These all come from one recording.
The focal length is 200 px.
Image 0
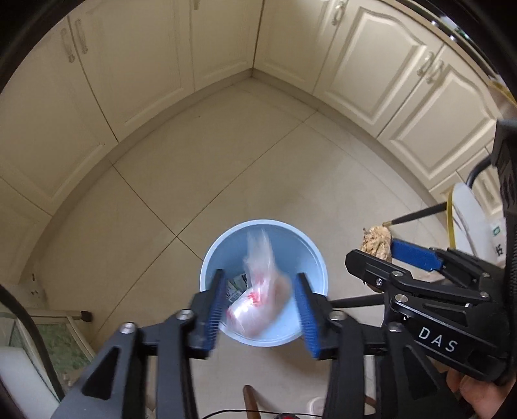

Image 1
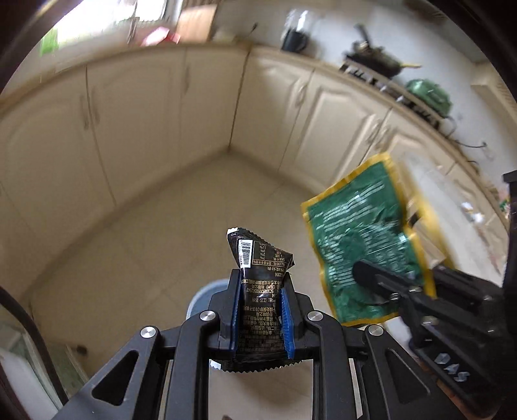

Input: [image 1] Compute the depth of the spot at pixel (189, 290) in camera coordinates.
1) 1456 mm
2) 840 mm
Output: 2)
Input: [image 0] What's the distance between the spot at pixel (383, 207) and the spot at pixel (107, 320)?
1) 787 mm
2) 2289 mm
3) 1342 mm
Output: 3)
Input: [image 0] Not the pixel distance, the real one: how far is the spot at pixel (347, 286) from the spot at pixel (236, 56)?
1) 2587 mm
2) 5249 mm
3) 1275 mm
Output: 3)
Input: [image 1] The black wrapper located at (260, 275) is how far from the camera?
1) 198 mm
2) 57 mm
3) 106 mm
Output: 3)
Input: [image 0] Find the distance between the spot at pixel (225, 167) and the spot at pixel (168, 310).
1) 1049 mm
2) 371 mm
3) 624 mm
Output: 3)
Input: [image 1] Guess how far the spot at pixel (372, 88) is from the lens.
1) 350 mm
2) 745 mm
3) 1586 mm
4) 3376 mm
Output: 2)
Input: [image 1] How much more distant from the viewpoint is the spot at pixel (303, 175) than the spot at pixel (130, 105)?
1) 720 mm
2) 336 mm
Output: 1)
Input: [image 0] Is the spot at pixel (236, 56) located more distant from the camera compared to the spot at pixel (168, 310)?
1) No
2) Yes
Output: 2)
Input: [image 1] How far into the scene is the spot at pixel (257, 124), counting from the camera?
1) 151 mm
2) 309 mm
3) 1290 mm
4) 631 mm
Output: 3)
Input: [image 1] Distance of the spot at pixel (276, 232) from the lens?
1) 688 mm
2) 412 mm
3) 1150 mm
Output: 3)
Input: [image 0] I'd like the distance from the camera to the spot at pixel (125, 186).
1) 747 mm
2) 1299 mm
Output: 1)
